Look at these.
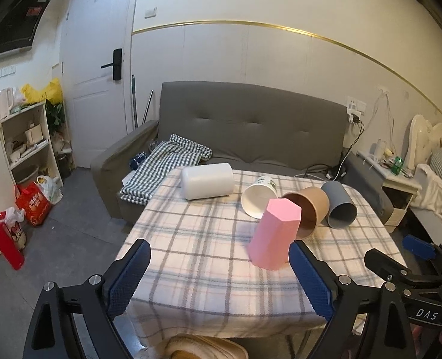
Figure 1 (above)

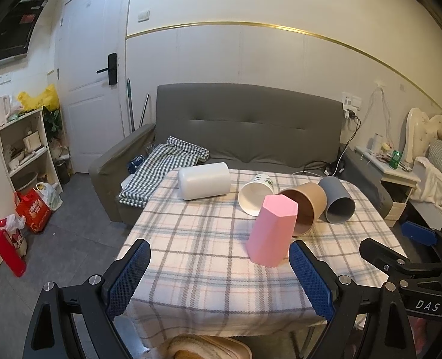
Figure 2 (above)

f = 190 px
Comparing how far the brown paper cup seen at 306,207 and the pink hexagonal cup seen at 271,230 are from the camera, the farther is the brown paper cup.
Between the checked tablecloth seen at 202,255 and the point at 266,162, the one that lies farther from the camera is the point at 266,162.
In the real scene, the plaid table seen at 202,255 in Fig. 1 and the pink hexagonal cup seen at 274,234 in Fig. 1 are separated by 0.117 meters, point to point.
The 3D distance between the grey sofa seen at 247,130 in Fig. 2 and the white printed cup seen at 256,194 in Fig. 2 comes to 0.755 meters.
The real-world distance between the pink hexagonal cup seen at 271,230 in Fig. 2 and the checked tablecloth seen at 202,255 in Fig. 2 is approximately 0.115 meters.
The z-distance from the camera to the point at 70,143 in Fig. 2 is 1.377 meters.
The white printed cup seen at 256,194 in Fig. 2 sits 0.344 meters from the camera.
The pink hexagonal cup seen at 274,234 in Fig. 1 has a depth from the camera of 0.222 meters.
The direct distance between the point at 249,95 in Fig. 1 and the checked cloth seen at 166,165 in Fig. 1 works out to 0.591 meters.
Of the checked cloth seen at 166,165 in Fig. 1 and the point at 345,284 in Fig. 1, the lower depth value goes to the point at 345,284 in Fig. 1.
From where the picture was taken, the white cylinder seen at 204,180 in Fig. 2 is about 0.368 meters away.
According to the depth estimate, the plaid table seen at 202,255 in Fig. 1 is 0.266 meters from the camera.
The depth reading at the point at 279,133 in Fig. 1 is 0.999 meters.
